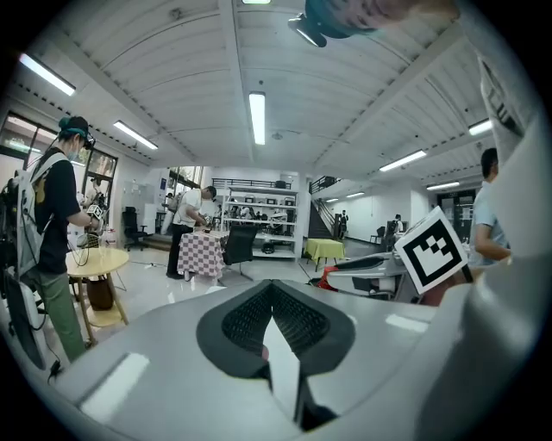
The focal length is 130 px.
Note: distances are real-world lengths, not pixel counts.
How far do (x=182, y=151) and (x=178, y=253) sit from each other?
9.210 feet

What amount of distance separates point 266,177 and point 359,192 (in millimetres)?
4062

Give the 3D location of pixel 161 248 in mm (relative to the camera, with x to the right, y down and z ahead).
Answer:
(-3128, 867, 2999)

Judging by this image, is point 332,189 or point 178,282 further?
point 332,189

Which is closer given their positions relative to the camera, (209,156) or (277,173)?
(209,156)

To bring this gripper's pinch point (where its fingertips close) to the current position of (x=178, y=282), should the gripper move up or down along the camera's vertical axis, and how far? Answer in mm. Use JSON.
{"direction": "down", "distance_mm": 981}

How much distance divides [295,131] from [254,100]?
133.4 cm

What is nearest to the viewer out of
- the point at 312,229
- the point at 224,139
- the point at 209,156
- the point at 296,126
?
the point at 296,126

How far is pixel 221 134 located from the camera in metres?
2.546

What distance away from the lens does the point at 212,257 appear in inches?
69.66

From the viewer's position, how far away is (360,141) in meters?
2.293

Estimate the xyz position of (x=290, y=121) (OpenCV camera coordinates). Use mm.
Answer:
(337, -1801, 2099)

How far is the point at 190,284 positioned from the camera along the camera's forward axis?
1716 millimetres

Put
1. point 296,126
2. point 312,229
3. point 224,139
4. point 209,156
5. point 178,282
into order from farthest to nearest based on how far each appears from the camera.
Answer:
point 312,229 > point 209,156 > point 224,139 > point 296,126 > point 178,282

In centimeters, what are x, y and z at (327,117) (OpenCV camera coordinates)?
(96.4, -176.2, 184.5)

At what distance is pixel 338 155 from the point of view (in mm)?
3073

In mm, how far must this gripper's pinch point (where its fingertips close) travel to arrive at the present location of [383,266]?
147

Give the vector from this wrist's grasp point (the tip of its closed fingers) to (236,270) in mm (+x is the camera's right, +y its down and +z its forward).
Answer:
(-721, 1015, 2364)

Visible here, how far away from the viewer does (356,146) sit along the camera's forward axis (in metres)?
2.518

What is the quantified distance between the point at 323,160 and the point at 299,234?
216.8 centimetres

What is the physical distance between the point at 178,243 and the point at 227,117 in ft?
7.880

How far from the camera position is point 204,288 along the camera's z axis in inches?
67.41

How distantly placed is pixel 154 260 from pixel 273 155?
401.5 cm

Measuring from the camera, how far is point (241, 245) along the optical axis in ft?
6.263

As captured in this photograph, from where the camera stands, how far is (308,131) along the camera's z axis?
2.321m

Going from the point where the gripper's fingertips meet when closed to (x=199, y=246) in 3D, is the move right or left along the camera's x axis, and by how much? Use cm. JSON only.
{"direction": "left", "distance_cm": 108.4}

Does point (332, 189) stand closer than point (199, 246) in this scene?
No
